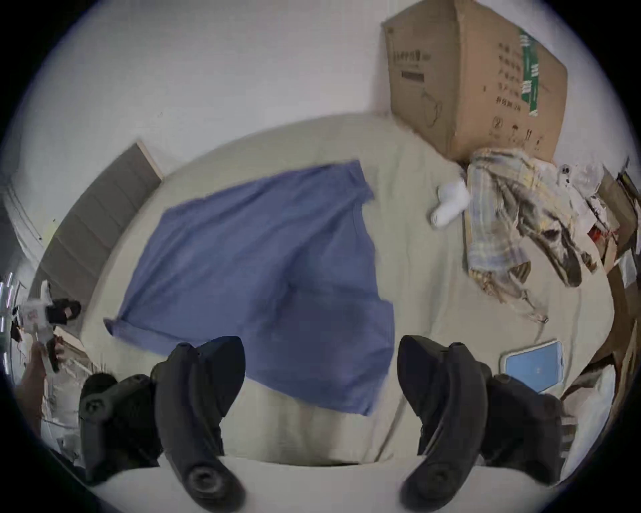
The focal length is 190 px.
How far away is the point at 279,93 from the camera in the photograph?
69.0 centimetres

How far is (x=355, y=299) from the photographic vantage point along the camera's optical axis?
0.805 feet

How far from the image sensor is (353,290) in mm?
254

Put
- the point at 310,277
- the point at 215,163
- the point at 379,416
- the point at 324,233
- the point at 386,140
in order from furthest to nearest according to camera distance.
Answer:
the point at 215,163 → the point at 386,140 → the point at 324,233 → the point at 310,277 → the point at 379,416

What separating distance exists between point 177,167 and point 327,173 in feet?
3.892

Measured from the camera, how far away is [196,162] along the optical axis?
882mm

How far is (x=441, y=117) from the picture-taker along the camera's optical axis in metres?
0.365

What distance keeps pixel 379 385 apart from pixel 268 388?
13.6cm

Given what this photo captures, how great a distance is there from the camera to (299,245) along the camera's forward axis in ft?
1.027

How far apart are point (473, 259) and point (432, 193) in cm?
17.0

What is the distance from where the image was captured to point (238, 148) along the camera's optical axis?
0.765 metres

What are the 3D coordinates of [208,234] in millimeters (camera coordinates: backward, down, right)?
(-394, -52, -263)

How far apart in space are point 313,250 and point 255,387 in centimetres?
21.9

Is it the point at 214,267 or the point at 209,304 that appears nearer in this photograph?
the point at 209,304

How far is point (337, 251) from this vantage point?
29.2 centimetres

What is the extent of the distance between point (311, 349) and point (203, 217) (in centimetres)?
43.4

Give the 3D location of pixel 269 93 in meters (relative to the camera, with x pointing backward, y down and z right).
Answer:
(-0.682, -0.807, -0.250)

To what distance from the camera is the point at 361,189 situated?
364 mm

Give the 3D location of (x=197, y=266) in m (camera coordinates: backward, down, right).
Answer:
(-0.345, 0.019, -0.259)

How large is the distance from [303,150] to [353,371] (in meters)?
0.606

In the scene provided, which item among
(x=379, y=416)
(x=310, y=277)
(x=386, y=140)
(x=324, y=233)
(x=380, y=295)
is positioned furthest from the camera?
(x=386, y=140)

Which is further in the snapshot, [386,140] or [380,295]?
[386,140]

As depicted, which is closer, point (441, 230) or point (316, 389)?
point (316, 389)
